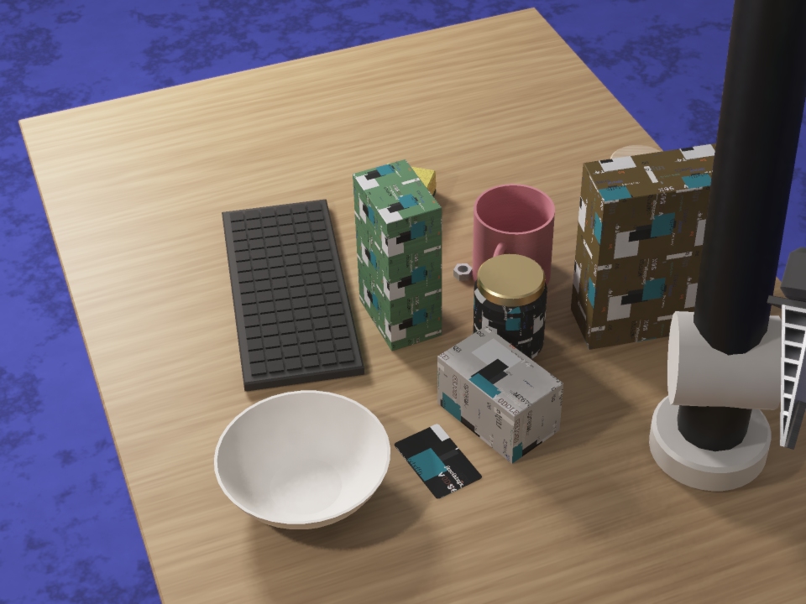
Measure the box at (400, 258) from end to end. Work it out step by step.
Actual size ≈ 20.4 cm
Edges: (395, 161), (405, 346)
Apparent size = √((405 - 395)² + (346 - 161)²) = 185 px
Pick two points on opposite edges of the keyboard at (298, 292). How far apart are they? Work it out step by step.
Actual size ≈ 12.8 cm
Edges: (233, 301), (345, 286)
Apparent size = √((345 - 233)² + (301 - 286)²) = 113 px
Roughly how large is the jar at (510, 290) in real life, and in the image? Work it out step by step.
Actual size ≈ 9.3 cm
Edges: (507, 341), (513, 254)
Apparent size = √((513 - 507)² + (341 - 254)²) = 87 px
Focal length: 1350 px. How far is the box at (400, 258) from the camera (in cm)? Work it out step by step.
Distance from the camera = focal length · actual size / apparent size = 1350 · 20.4 / 185 = 148.9 cm
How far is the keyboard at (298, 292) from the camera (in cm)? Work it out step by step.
Distance from the camera = focal length · actual size / apparent size = 1350 · 12.8 / 113 = 152.9 cm
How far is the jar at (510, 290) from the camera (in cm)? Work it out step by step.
Distance from the camera = focal length · actual size / apparent size = 1350 · 9.3 / 87 = 144.3 cm
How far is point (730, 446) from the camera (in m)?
1.32
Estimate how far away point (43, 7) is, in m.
3.38
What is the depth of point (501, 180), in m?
1.71
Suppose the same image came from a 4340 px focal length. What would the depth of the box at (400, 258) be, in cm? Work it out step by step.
Distance from the camera = focal length · actual size / apparent size = 4340 · 20.4 / 185 = 478.6 cm
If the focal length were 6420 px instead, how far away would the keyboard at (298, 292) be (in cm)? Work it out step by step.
Distance from the camera = focal length · actual size / apparent size = 6420 · 12.8 / 113 = 727.2 cm
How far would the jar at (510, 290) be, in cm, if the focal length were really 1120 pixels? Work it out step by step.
Distance from the camera = focal length · actual size / apparent size = 1120 · 9.3 / 87 = 119.7 cm
